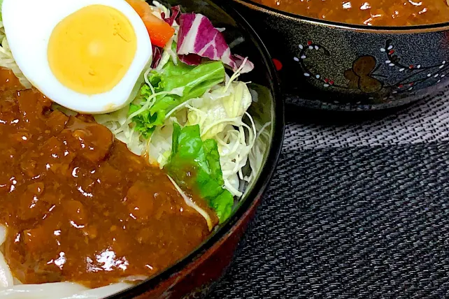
Operator: How far does the camera sit from the egg yolk at x=91, y=49?
Robot: approximately 291 mm
Operator: Does the boiled egg half at x=76, y=40 sit beyond the 200 mm mark from the camera?
Robot: yep
Operator: Could you work out the distance between the boiled egg half at x=76, y=40 and the egg yolk at x=91, y=49?
Robot: approximately 6 mm
Operator: Distance of the point at x=331, y=202 from the lens?
Robot: approximately 303 mm
Operator: Please determine how far apart the point at x=345, y=171 and the point at x=331, y=202 are.
Robot: approximately 16 mm
